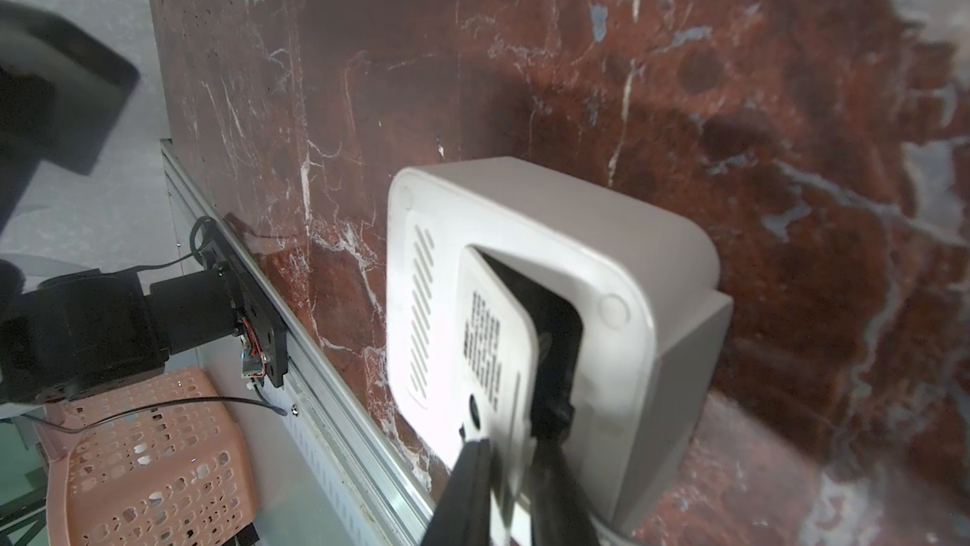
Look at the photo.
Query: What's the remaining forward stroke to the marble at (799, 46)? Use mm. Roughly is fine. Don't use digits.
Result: twenty-six millimetres
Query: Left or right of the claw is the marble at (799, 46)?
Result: right
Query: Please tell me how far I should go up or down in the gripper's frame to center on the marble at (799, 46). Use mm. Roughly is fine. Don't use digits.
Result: up eighty-one millimetres
